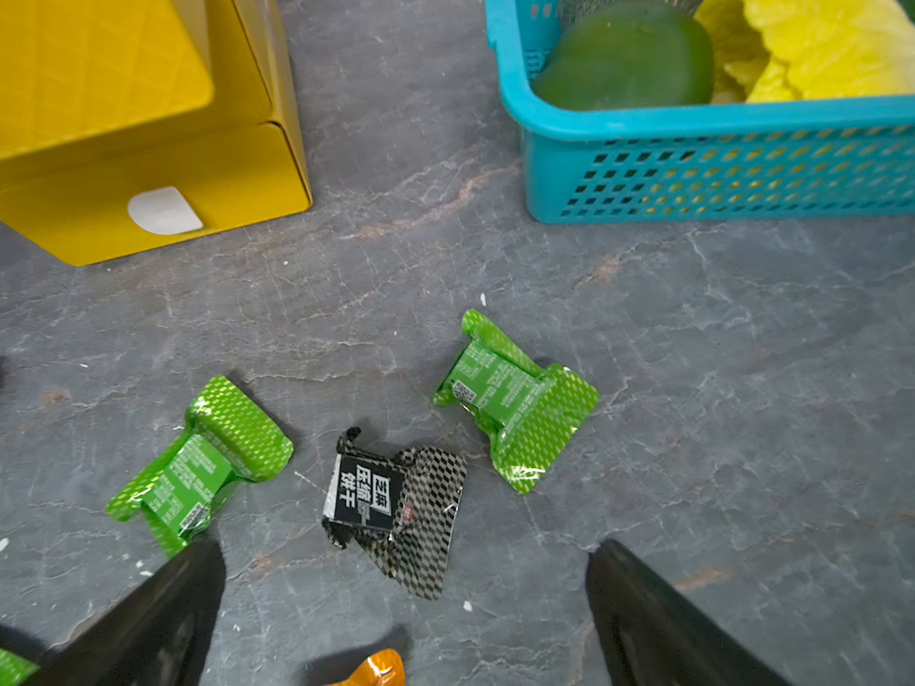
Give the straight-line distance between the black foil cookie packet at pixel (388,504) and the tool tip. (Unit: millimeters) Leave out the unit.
110
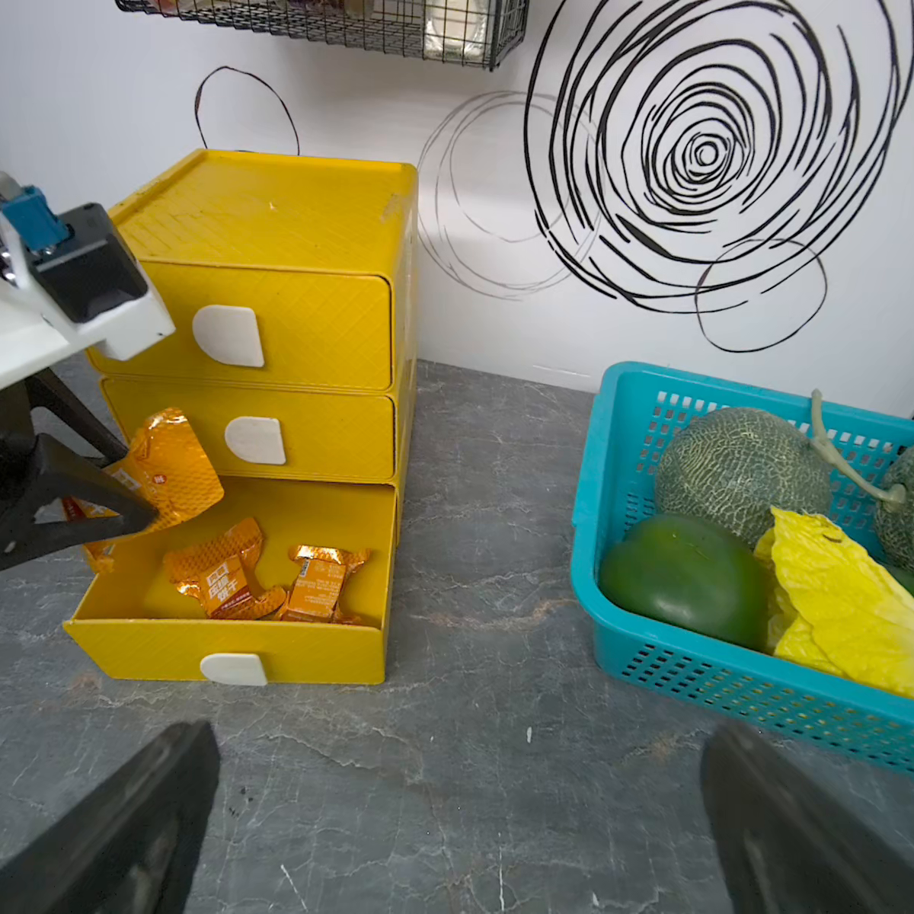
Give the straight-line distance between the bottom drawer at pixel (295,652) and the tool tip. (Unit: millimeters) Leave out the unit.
251
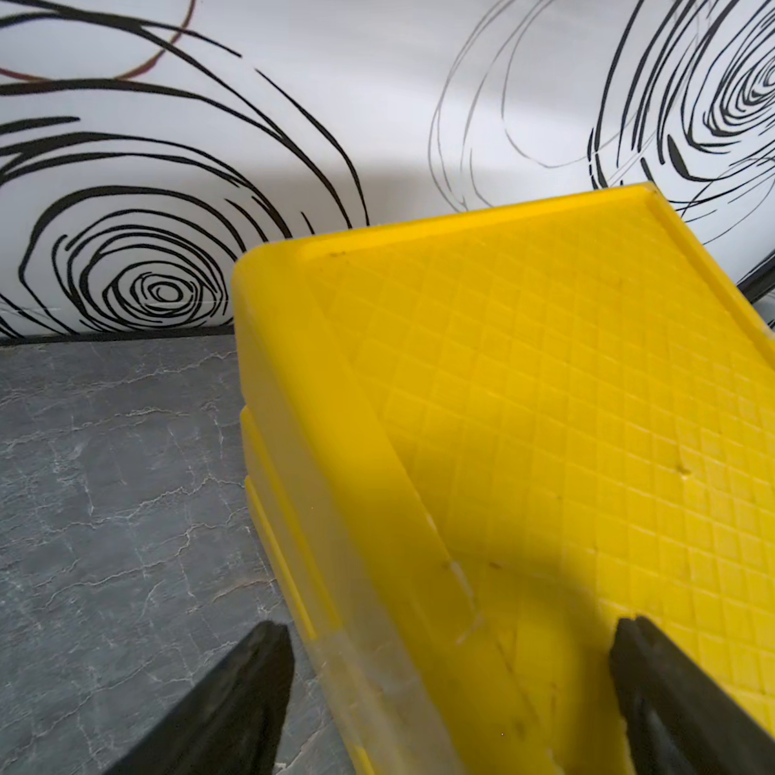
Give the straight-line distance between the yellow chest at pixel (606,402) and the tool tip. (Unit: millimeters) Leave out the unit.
75
